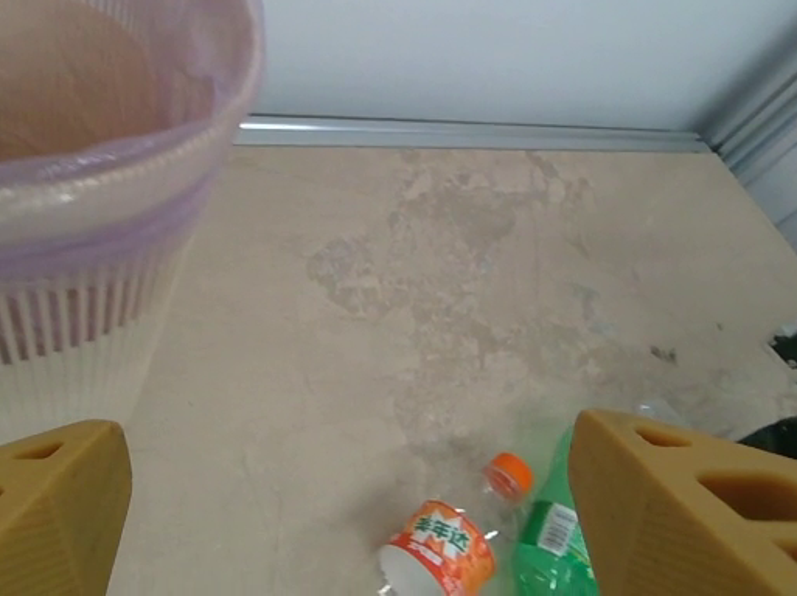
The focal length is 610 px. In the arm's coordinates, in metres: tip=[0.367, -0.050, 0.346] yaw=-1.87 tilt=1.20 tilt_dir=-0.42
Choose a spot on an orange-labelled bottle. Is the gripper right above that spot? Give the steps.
Orange-labelled bottle: at (446, 550)
Going straight down, the gripper lands: below the picture
Error right in the picture ≈ 0.149 m
Error up in the picture ≈ 0.052 m
Picture right, in the arm's axes = (cos(yaw), sin(yaw)) = (cos(-1.87), sin(-1.87)) = (-0.295, -0.956)
Picture up, in the arm's axes = (-sin(yaw), cos(yaw)) = (0.956, -0.295)
Move = error right × picture right + error up × picture up = 0.149 × (-0.295, -0.956) + 0.052 × (0.956, -0.295) = (0.006, -0.158) m
Target = tip + move = (0.367, -0.050) + (0.006, -0.158) = (0.373, -0.208) m
Distance to move = √(0.006² + (-0.158)²) = 0.158 m
Lined up (within 0.02 m)? 0.158 ≥ 0.02, so no
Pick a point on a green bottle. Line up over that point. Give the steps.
Green bottle: at (547, 537)
Going straight down, the gripper lands: below the picture
Error right in the picture ≈ 0.227 m
Error up in the picture ≈ 0.067 m
Picture right, in the arm's axes = (cos(yaw), sin(yaw)) = (cos(-1.87), sin(-1.87)) = (-0.295, -0.956)
Picture up, in the arm's axes = (-sin(yaw), cos(yaw)) = (0.956, -0.295)
Move = error right × picture right + error up × picture up = 0.227 × (-0.295, -0.956) + 0.067 × (0.956, -0.295) = (-0.003, -0.237) m
Target = tip + move = (0.367, -0.050) + (-0.003, -0.237) = (0.364, -0.287) m
Distance to move = √((-0.003)² + (-0.237)²) = 0.237 m
Already lined up (within 0.02 m)? 0.237 ≥ 0.02, so no
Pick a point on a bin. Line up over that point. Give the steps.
Bin: at (34, 193)
Going straight down, the gripper lands: below the picture
Error right in the picture ≈ -0.064 m
Error up in the picture ≈ 0.054 m
Picture right, in the arm's axes = (cos(yaw), sin(yaw)) = (cos(-1.87), sin(-1.87)) = (-0.295, -0.956)
Picture up, in the arm's axes = (-sin(yaw), cos(yaw)) = (0.956, -0.295)
Move = error right × picture right + error up × picture up = -0.064 × (-0.295, -0.956) + 0.054 × (0.956, -0.295) = (0.071, 0.045) m
Target = tip + move = (0.367, -0.050) + (0.071, 0.045) = (0.438, -0.005) m
Distance to move = √(0.071² + 0.045²) = 0.084 m
Already lined up (within 0.02 m)? 0.084 ≥ 0.02, so no
